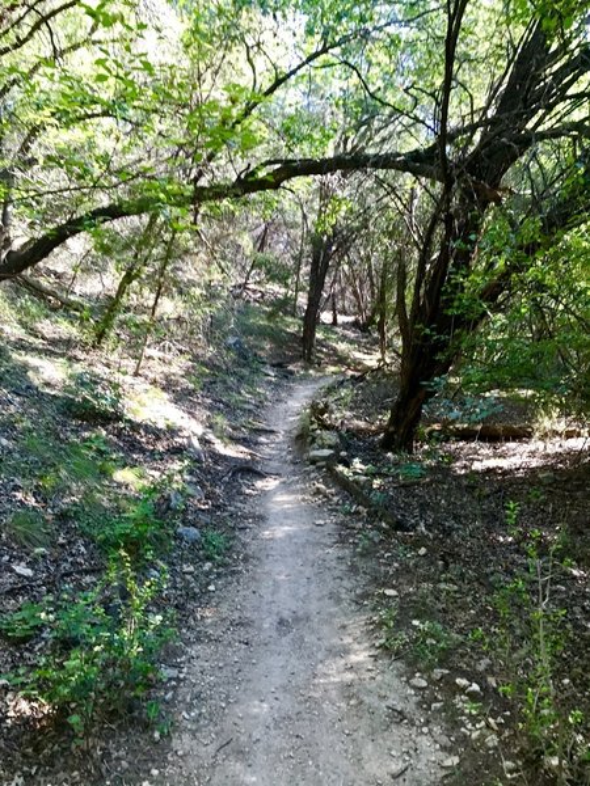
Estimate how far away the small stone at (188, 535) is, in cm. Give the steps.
Endpoints: (177, 534), (200, 534)
Physical span ≈ 26.1 cm
Span in pixels = 200 - 177 = 23 px
Focal length ≈ 520 px
Distance from the camera = focal length · physical span / span in pixels = 520 · 26.1 / 23 = 590.1 cm
